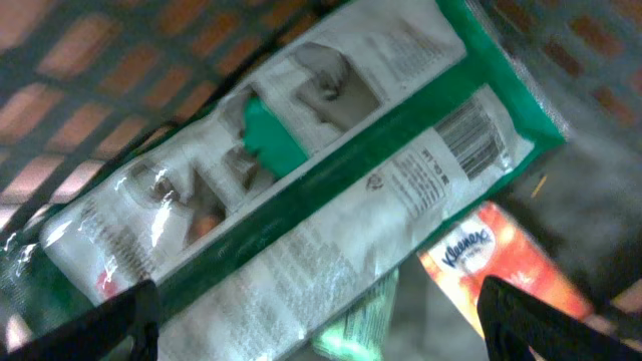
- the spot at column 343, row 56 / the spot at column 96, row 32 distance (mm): 113
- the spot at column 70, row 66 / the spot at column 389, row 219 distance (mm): 157
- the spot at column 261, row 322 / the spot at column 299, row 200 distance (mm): 67
